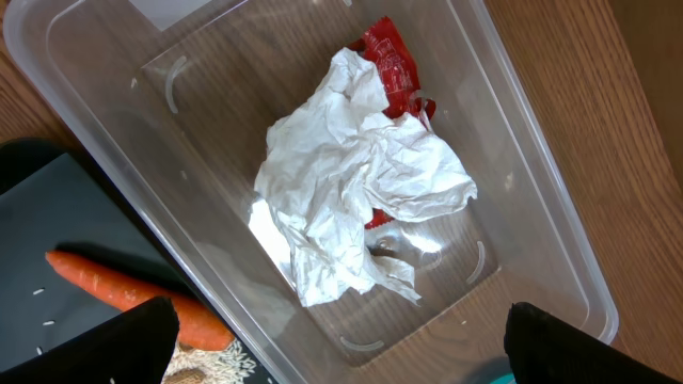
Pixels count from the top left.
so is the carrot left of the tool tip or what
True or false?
True
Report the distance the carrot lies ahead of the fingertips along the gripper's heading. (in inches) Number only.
4.1
